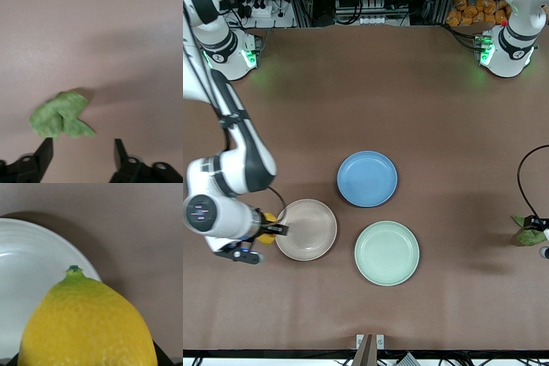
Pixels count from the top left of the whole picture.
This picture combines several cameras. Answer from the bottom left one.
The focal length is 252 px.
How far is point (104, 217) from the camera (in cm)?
24.2
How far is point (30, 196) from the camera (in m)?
0.24
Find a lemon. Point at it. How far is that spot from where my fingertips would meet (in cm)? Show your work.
Where the fingertips would meet: pixel (94, 338), depth: about 16.4 cm
Lemon: pixel (86, 343), depth: about 10.2 cm
Forward = object depth - fingertip depth = 10.2 - 16.4 = -6.2 cm
Right of the fingertips: about 0.1 cm
Down from the fingertips: about -2.1 cm
Distance = sqrt(forward^2 + right^2 + down^2) = sqrt((-6.2)^2 + 0.1^2 + (-2.1)^2) = 6.5 cm
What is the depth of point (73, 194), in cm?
23.7
